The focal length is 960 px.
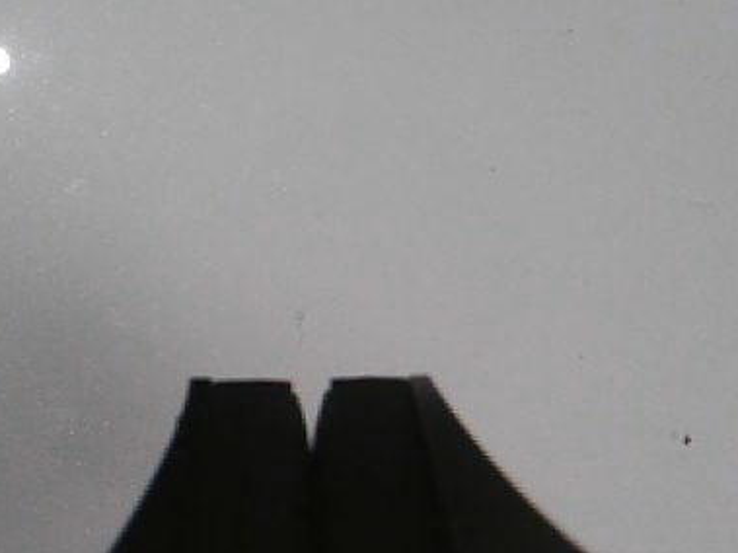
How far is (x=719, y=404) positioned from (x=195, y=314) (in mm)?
201

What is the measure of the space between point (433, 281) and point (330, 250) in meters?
0.041

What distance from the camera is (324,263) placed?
14.21 inches

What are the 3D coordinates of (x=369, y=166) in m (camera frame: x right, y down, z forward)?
(0.000, -0.044, 0.380)

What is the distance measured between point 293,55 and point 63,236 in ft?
0.399

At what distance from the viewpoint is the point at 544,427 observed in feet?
1.183

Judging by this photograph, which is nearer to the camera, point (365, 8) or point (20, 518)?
point (20, 518)

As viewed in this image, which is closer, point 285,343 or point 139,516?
point 139,516

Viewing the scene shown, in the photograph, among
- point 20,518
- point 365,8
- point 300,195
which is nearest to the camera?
point 20,518

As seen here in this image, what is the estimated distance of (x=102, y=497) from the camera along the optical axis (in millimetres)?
314

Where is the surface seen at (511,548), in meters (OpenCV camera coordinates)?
(0.012, 0.023, 0.086)

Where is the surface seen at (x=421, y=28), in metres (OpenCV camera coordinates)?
(0.023, -0.107, 0.410)

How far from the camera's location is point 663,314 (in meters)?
0.390

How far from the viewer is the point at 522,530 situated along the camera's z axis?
89 mm

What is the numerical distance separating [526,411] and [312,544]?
11.00 inches

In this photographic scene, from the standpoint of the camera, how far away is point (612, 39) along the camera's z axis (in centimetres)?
43.3

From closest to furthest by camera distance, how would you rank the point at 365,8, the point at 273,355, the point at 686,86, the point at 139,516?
the point at 139,516 < the point at 273,355 < the point at 365,8 < the point at 686,86

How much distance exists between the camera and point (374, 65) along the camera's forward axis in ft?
1.305

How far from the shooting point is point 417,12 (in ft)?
1.354

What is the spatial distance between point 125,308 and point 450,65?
0.568 feet

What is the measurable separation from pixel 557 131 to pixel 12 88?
0.730 ft

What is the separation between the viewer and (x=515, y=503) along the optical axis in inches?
3.67

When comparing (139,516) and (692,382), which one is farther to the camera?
(692,382)
